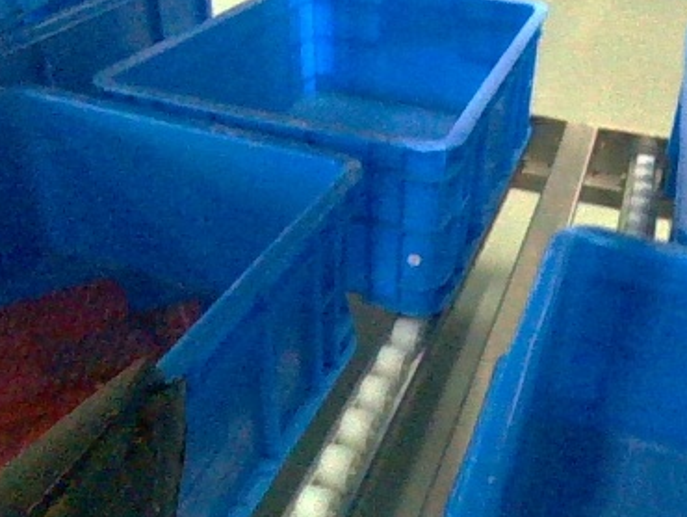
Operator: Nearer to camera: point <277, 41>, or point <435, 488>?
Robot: Point <435, 488>.
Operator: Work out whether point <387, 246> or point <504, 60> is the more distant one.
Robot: Point <504, 60>.
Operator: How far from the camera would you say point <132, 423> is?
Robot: 0.090 m.
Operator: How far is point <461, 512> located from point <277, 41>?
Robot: 0.723 m.
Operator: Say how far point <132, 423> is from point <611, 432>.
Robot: 0.493 m.
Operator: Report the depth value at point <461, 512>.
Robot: 0.295 m.
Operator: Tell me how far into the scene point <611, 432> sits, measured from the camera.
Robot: 0.521 m.
